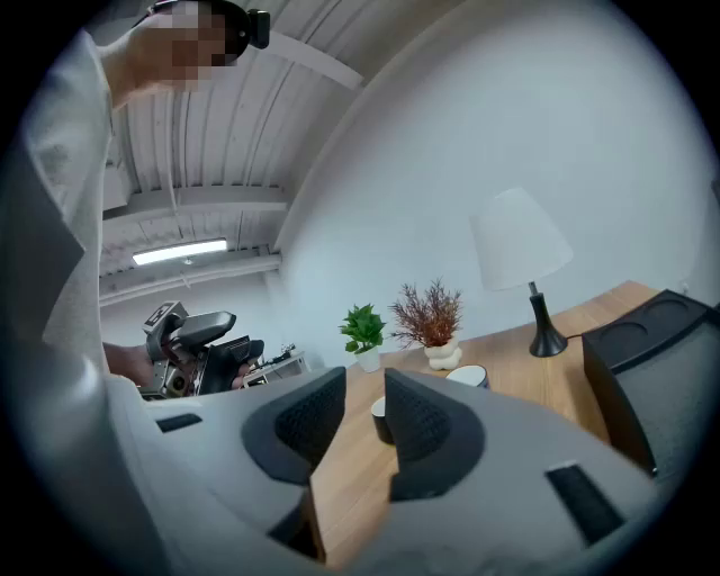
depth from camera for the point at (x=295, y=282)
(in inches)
108.6 inches.
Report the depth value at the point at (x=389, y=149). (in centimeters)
Approximately 100.9 centimeters.
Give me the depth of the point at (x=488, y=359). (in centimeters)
Around 38.6 centimeters.
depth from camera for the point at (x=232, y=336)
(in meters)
Its depth is about 2.984 meters.
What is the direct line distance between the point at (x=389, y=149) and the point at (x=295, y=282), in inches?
Just about 93.9 inches.
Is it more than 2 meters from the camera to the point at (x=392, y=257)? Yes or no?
No.
